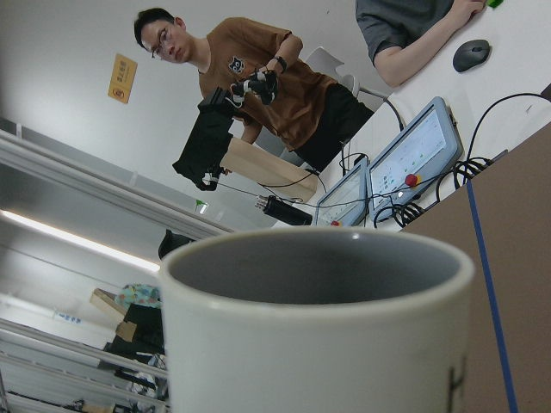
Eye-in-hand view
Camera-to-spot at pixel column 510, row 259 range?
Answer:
0.53 meters.
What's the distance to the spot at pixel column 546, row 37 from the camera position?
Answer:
0.74 meters.
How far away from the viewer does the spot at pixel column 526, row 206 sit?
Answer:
0.53 meters.
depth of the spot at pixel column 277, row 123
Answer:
1.71 meters.
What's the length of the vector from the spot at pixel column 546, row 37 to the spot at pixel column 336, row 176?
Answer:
0.86 meters.
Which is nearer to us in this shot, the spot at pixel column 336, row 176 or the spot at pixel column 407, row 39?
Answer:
The spot at pixel column 407, row 39.
